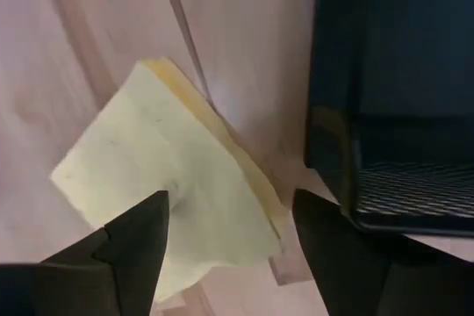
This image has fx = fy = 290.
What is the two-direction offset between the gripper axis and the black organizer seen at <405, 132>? right: 5.6 centimeters and up: 3.0 centimeters
